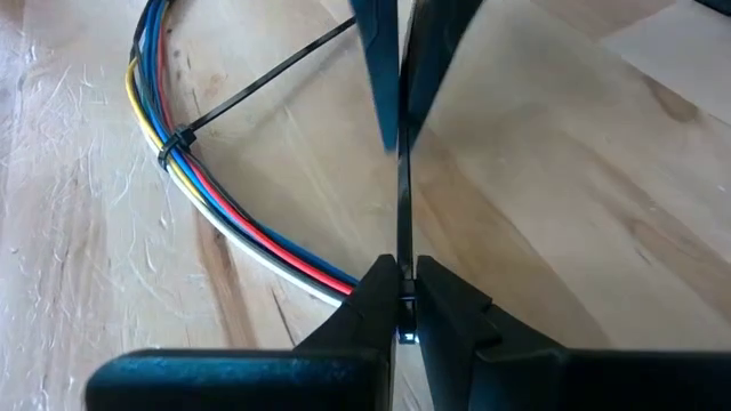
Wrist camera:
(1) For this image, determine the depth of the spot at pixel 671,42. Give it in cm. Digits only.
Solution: 15.4
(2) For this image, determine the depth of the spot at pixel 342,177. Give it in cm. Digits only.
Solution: 14.2
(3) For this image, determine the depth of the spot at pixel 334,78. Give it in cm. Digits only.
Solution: 17.0
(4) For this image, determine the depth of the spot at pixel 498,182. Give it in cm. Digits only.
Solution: 13.2
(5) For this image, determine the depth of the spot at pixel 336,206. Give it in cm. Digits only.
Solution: 13.6
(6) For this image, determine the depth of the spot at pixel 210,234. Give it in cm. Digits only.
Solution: 13.7
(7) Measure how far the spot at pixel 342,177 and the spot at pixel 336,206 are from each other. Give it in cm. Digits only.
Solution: 1.3
